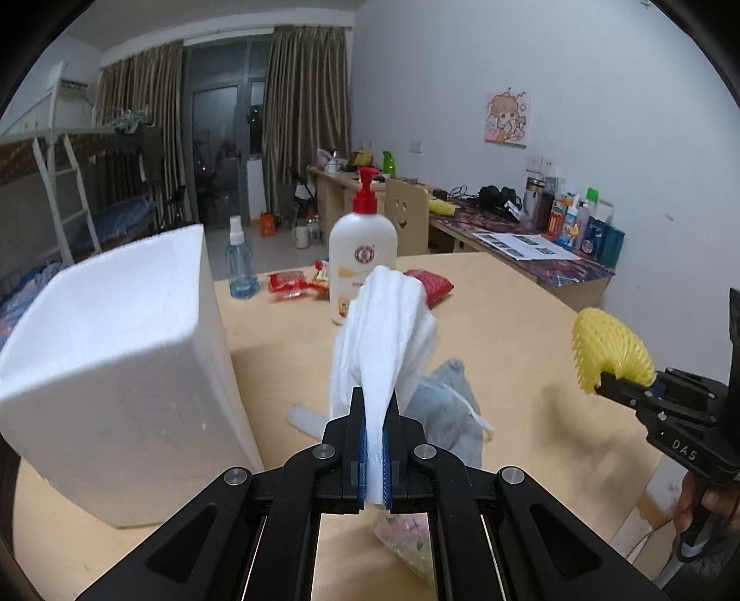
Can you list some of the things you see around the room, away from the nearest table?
Curtains, a bunk bed with a ladder, desks, a chair, headphones and a wall picture.

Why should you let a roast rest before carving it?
Resting lets the juices settle back through the meat, so less runs out when you slice it.

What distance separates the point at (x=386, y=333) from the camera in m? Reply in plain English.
Estimated at 0.122 metres.

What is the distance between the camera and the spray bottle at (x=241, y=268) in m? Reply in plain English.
About 0.401 metres.

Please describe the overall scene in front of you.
I'm looking over a light wooden table in what looks like a dorm room, with my black gripper holding a white cloth-like item. A big white box, some bottles and red packets are on the table, and a hand holds another gripper at the right. Behind it are cluttered desks, a bunk bed and a curtained glass door.

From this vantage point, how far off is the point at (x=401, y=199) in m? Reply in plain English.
Roughly 1.019 metres from the viewpoint.

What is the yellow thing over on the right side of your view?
It is a bumpy yellow object, like a piece of textured foam or a scrubber, held in another black gripper.

